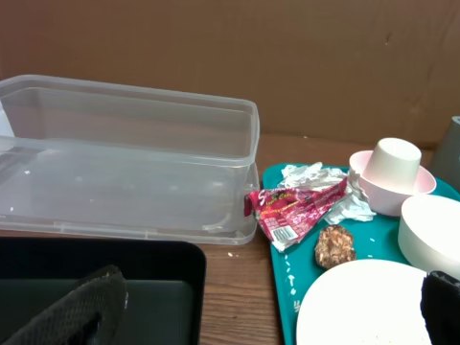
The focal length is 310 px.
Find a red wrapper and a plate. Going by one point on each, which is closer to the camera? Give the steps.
Red wrapper: pixel (289, 209), depth ≈ 36.5 cm
Plate: pixel (360, 310), depth ≈ 28.2 cm
Compare the depths: 28.2 < 36.5
Answer: plate
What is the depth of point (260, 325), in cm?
26.5
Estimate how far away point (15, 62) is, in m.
0.557
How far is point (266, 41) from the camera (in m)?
0.543
